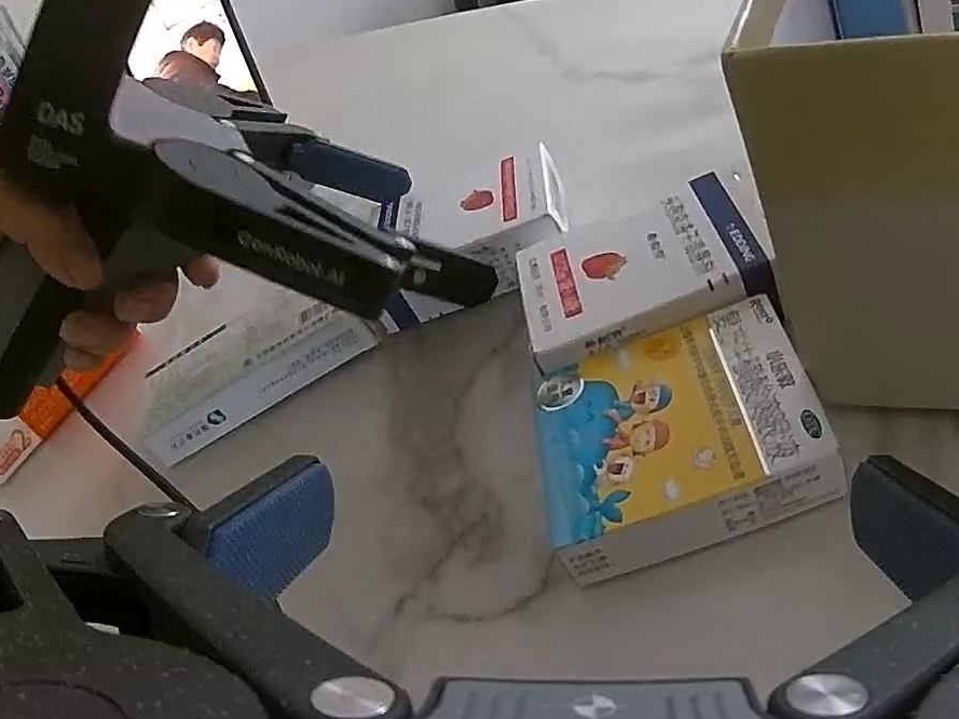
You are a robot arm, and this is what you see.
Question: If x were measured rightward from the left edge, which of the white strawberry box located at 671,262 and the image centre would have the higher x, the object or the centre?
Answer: The object

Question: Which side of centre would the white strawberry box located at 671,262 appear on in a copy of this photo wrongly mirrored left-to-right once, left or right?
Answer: Left

